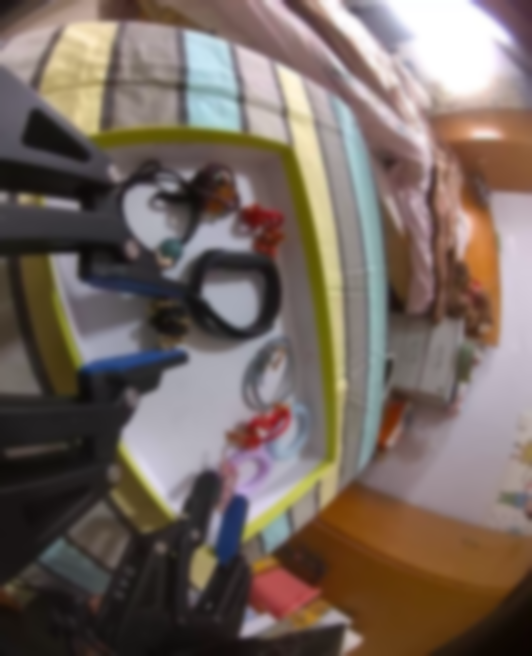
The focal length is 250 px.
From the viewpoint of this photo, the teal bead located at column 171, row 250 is 11.8 centimetres away.
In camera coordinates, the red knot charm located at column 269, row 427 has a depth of 16.4 centimetres.
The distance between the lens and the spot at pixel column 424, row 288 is 82.9 centimetres.
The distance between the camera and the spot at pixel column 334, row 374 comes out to 18.9 centimetres.
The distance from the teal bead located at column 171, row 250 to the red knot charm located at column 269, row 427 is 12.9 centimetres.
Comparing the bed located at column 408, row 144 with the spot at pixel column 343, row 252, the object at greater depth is the bed located at column 408, row 144.
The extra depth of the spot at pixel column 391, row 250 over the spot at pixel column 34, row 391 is 70.4 centimetres.
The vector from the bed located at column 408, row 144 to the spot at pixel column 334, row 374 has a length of 61.6 centimetres.
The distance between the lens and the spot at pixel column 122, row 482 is 12.5 centimetres.
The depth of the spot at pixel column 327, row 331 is 17.9 centimetres.
